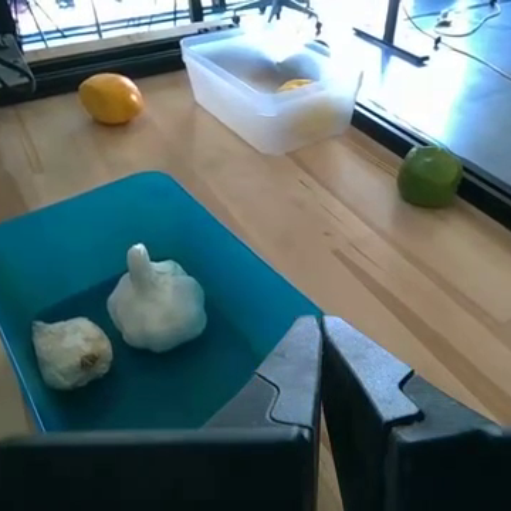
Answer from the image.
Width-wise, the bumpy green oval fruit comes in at 1.9 inches.
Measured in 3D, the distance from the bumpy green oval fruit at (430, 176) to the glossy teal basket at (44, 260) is 11.4 inches.
